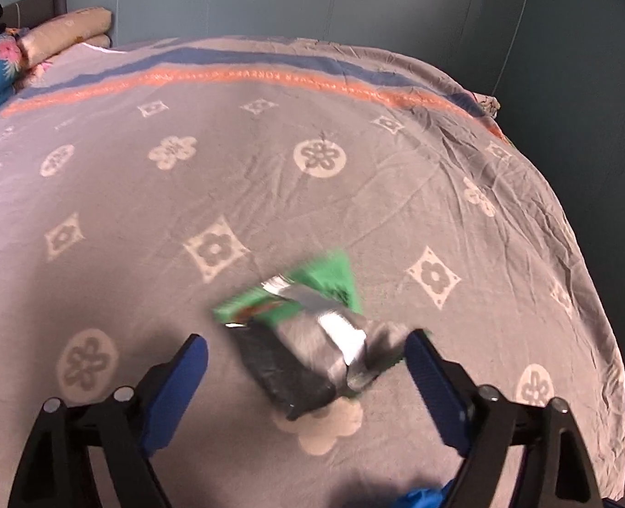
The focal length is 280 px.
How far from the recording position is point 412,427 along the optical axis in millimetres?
122

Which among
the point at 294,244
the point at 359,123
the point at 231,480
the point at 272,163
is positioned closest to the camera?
the point at 231,480

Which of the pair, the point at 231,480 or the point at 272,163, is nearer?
the point at 231,480

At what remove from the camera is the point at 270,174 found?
213mm

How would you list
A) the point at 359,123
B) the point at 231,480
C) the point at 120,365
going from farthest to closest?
the point at 359,123
the point at 120,365
the point at 231,480

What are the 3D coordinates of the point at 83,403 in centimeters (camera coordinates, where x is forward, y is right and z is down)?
(9.8, -12.3, 8.0)

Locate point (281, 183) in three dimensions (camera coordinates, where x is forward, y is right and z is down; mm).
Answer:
(209, -23, -53)

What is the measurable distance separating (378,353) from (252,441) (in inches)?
2.86

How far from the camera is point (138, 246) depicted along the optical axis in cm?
16.4

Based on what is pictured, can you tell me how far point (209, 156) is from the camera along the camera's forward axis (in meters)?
0.22

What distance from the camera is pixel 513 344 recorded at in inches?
6.27

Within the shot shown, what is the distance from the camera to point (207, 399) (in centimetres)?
11.9

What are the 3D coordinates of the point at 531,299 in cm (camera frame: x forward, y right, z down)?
(18.6, 18.8, 3.8)

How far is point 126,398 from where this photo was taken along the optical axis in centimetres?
6.0

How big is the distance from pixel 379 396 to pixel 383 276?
0.252ft

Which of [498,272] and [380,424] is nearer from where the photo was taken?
[380,424]

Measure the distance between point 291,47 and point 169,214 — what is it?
0.46 metres

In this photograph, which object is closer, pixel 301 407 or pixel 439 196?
pixel 301 407

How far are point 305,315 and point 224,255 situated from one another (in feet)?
0.26

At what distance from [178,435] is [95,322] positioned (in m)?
0.08

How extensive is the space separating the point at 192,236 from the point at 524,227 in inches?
12.08

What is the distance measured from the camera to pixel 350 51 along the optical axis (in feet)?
1.58

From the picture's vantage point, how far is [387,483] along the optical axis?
10.2cm
